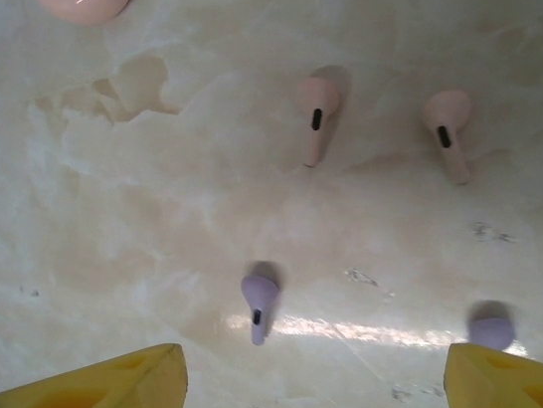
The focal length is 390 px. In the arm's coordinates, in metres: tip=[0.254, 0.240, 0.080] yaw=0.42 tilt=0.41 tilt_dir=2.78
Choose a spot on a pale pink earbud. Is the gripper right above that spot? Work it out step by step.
Pale pink earbud: pixel (449, 108)
Where the gripper would land: (365, 274)
Gap right in the picture ≈ 0.029 m
Gap up in the picture ≈ 0.065 m
Picture right, in the arm's axes = (cos(yaw), sin(yaw)) = (cos(0.42), sin(0.42)) = (0.913, 0.408)
Picture up, in the arm's axes = (-sin(yaw), cos(yaw)) = (-0.408, 0.913)
Move = gap right × picture right + gap up × picture up = 0.029 × (0.913, 0.408) + 0.065 × (-0.408, 0.913) = (0.000, 0.071) m
Target = tip + move = (0.254, 0.240) + (0.000, 0.071) = (0.254, 0.311) m
Length of the move = √(0.000² + 0.071²) = 0.071 m
Lined up (within 0.02 m)? 0.071 ≥ 0.02, so no
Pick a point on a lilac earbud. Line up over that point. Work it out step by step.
Lilac earbud: pixel (261, 293)
Where the gripper would land: (365, 274)
Gap right in the picture ≈ -0.042 m
Gap up in the picture ≈ -0.009 m
Picture right, in the arm's axes = (cos(yaw), sin(yaw)) = (cos(0.42), sin(0.42)) = (0.913, 0.408)
Picture up, in the arm's axes = (-sin(yaw), cos(yaw)) = (-0.408, 0.913)
Move = gap right × picture right + gap up × picture up = -0.042 × (0.913, 0.408) + (-0.009) × (-0.408, 0.913) = (-0.035, -0.025) m
Target = tip + move = (0.254, 0.240) + (-0.035, -0.025) = (0.219, 0.215) m
Length of the move = √((-0.035)² + (-0.025)²) = 0.043 m
Lined up before the move (within 0.02 m)? 0.043 ≥ 0.02, so no
